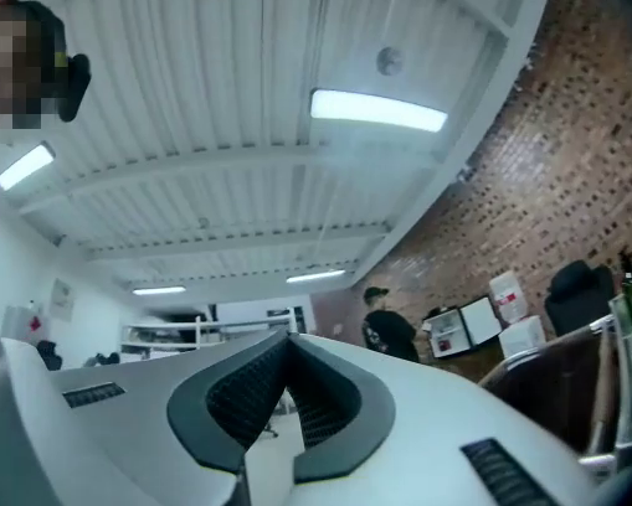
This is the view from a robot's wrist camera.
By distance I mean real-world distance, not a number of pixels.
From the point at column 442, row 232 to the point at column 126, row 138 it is 4.88 m.
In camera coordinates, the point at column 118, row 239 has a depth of 2.81 m.
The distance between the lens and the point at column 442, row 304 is 3.14 m.
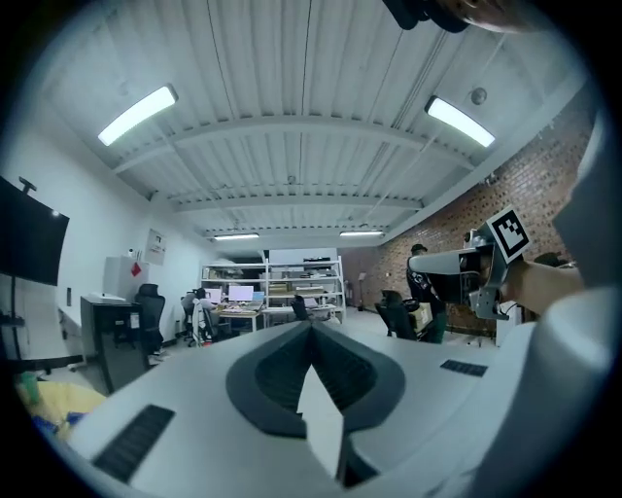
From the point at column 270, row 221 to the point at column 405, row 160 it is 4.58 m.
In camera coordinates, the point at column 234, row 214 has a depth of 4.62 m.
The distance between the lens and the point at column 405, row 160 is 2.63 m.
